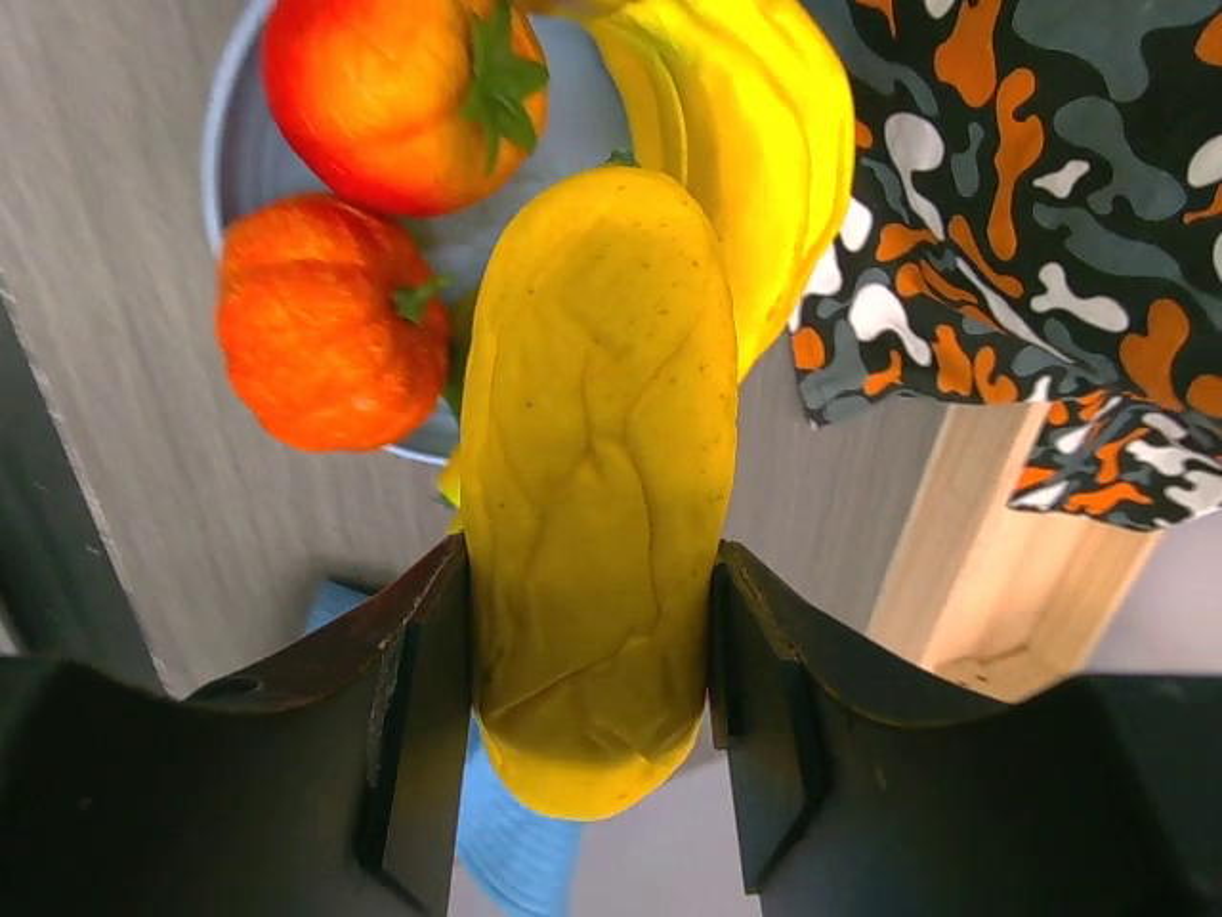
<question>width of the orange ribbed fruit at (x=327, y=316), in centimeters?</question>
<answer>7.1 cm</answer>
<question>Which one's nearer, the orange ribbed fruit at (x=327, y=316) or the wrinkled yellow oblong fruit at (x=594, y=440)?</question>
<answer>the wrinkled yellow oblong fruit</answer>
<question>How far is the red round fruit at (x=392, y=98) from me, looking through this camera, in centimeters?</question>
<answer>18.2 cm</answer>
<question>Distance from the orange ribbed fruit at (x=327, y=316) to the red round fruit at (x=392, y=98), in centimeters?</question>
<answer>5.9 cm</answer>
